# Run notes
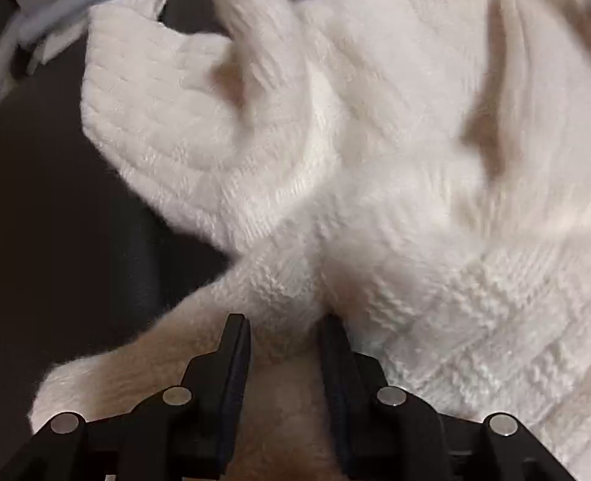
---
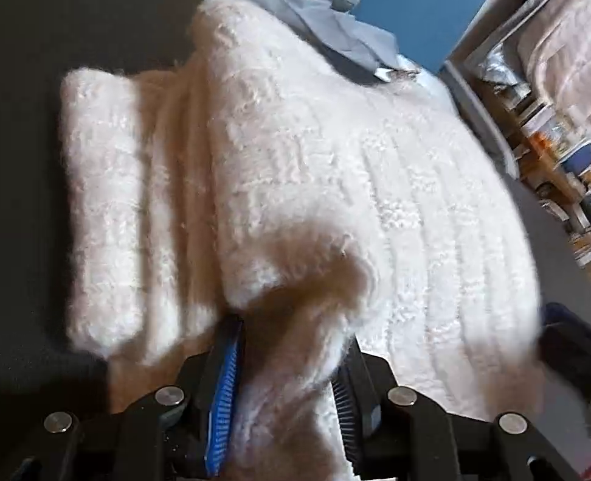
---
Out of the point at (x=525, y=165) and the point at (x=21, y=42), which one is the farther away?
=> the point at (x=525, y=165)
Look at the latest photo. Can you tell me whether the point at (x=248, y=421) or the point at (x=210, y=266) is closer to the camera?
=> the point at (x=248, y=421)
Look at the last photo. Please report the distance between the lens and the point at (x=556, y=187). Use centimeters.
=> 138.2 centimetres
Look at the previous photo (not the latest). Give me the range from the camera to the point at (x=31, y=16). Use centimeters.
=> 58.7 centimetres
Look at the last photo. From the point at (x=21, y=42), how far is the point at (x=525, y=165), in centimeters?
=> 142.4 centimetres
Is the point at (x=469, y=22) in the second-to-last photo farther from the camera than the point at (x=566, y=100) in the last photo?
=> no
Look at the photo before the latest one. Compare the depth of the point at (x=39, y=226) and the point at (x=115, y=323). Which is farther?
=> the point at (x=39, y=226)
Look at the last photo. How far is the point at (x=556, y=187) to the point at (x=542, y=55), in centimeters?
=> 59.3 centimetres
